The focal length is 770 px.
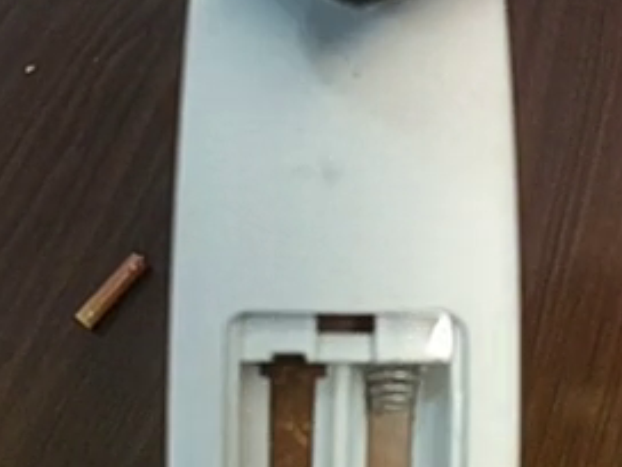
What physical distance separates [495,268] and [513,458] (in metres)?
0.02

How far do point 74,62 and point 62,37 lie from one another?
0.03m

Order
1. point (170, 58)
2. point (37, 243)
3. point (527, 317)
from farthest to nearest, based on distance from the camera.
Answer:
point (170, 58), point (37, 243), point (527, 317)

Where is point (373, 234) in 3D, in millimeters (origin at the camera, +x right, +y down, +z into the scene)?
(6, 0, 76)

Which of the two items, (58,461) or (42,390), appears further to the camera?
(42,390)

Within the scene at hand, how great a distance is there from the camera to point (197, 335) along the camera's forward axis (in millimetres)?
74

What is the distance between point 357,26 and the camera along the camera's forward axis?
0.257 feet

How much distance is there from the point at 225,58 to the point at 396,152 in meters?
0.02

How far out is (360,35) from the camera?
0.257ft

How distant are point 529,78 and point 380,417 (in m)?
0.31

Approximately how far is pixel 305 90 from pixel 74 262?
336 millimetres

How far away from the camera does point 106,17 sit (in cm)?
49.1

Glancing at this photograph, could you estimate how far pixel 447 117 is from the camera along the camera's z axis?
0.253 ft

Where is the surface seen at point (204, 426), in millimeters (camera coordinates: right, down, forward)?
(-10, 19, 73)

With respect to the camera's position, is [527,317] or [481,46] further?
[527,317]

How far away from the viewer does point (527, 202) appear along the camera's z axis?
33.1 cm

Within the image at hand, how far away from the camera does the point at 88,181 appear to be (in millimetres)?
417

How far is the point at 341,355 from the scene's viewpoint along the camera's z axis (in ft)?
0.25

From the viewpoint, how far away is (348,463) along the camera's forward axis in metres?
0.08

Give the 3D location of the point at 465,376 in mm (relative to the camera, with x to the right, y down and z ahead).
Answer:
(15, 14, 74)

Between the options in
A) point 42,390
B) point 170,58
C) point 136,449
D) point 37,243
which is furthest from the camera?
point 170,58

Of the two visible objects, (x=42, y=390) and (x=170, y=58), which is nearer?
(x=42, y=390)

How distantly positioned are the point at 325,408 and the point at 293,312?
0.043 feet
